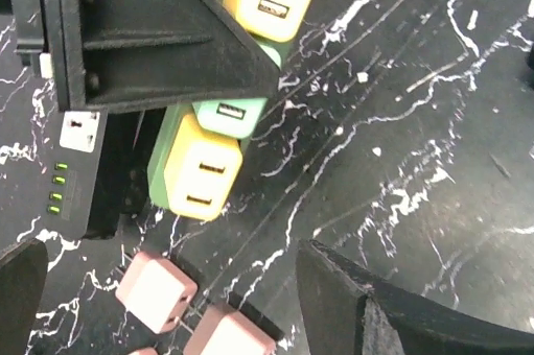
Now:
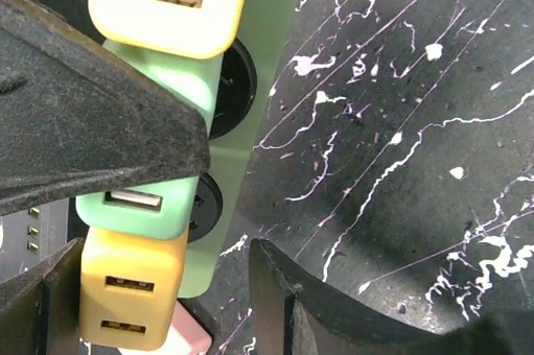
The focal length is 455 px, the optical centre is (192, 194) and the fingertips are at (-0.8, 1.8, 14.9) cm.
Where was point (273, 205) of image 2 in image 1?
[251, 179]
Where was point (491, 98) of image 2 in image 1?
[396, 106]
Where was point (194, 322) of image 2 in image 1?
[183, 273]
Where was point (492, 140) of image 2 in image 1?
[397, 131]
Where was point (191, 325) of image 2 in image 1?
[181, 273]
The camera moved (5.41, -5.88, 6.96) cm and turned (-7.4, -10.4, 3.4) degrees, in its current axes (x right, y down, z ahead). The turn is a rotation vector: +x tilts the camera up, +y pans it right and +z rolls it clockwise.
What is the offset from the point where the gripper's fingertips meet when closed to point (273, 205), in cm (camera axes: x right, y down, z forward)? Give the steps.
In image 1: (251, 179)
Lens distortion: small
Without the rotation = (251, 179) rotated by (7.4, 10.4, -3.4) degrees = (337, 111)
Parallax in y = 111 − 205 = -94 px
Pixels from centre = 111 − 194 = -83 px
Depth = (focal length × move down − pixels from centre × move ahead) / parallax = (455 × (-5.88) − (-83) × 6.96) / (-94) = (-2675.4 − (-577.68)) / (-94) = -2097.72 / (-94) = 22.3 cm
Right of the camera = (x − centre x) × depth / focal length = (273 − 192) × 22.3 / 455 = 4.0 cm
Down from the camera = (y − centre y) × depth / focal length = (205 − 194) × 22.3 / 455 = 0.5 cm
Offset = (right, down, depth) − fingertips = (4.0, 0.5, 22.3) − (-0.8, 1.8, 14.9) = (4.8, -1.3, 7.4) cm
Would the fingertips close on that exact spot? no
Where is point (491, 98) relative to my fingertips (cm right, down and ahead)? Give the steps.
In image 1: (396, 106)
Lens distortion: small
Without the rotation = (396, 106) rotated by (7.4, 10.4, -3.4) degrees = (507, 13)
Parallax in y = 13 − 98 = -85 px
Pixels from centre = 13 − 194 = -181 px
Depth = (focal length × move down − pixels from centre × move ahead) / parallax = (455 × (-5.88) − (-181) × 6.96) / (-85) = (-2675.4 − (-1259.76)) / (-85) = -1415.64 / (-85) = 16.7 cm
Right of the camera ≈ 11.2 cm
Down from the camera ≈ -3.6 cm
Offset = (right, down, depth) − fingertips = (11.2, -3.6, 16.7) − (-0.8, 1.8, 14.9) = (12.0, -5.4, 1.8) cm
Would the fingertips close on that exact spot? no
